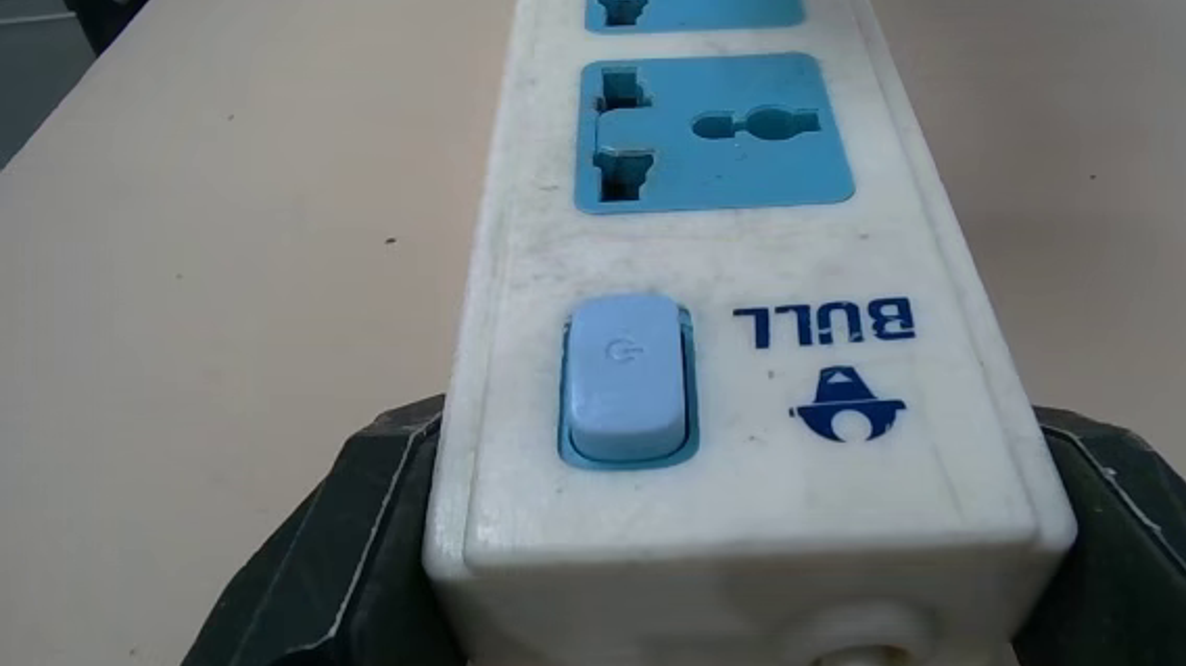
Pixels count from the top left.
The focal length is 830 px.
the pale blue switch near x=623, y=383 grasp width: 0.01 m
